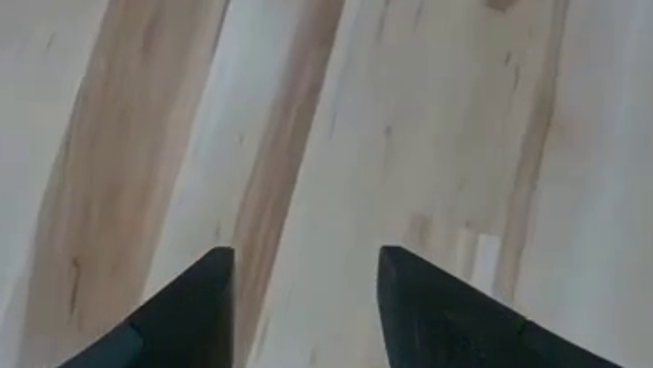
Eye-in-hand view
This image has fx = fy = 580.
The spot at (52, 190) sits 200 mm from the camera.
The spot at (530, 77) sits 255 mm from the camera.
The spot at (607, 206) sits 259 mm from the camera.
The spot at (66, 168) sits 202 mm from the camera.
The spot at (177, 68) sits 216 mm from the camera.
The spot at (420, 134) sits 240 mm from the camera.
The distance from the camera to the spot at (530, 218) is 249 mm.
